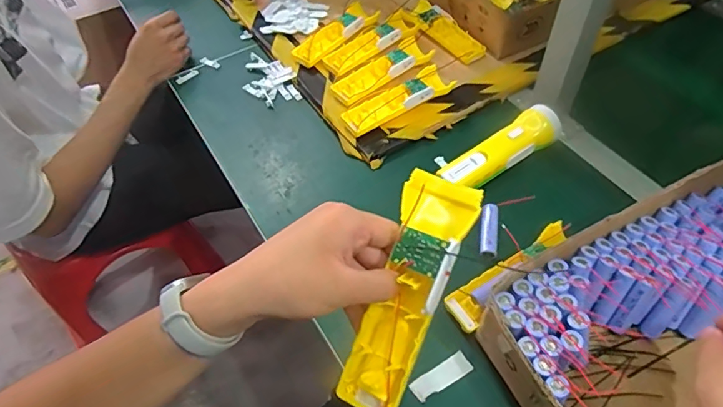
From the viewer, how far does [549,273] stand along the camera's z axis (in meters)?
0.454

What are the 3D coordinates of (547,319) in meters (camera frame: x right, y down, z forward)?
(0.161, 0.101, 0.424)

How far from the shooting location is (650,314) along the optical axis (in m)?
0.469

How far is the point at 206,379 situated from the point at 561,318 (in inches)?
41.20

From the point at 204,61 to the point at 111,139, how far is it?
0.190 meters

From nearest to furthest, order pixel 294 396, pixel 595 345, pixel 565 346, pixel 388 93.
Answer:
pixel 565 346, pixel 595 345, pixel 388 93, pixel 294 396

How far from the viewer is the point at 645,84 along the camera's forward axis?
37.59 inches

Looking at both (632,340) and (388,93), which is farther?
(388,93)

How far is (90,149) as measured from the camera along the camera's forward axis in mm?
729

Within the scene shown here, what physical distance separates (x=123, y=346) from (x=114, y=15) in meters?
1.249

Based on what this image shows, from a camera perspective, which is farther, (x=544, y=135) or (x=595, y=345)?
(x=544, y=135)

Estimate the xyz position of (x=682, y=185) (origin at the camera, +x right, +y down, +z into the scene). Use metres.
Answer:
(0.322, -0.018, 0.492)

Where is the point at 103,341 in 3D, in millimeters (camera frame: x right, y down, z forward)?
(-185, 99, 352)

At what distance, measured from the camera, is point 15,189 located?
61.1 centimetres

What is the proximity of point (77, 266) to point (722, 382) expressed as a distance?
3.318 feet

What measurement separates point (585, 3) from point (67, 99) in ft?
2.622

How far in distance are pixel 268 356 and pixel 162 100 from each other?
68.9 cm

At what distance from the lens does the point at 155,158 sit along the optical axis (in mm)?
882

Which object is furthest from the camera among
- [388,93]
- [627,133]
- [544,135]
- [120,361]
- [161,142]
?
[627,133]

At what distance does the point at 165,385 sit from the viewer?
34.4 centimetres

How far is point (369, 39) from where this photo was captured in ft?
2.491

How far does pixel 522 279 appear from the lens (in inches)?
17.69
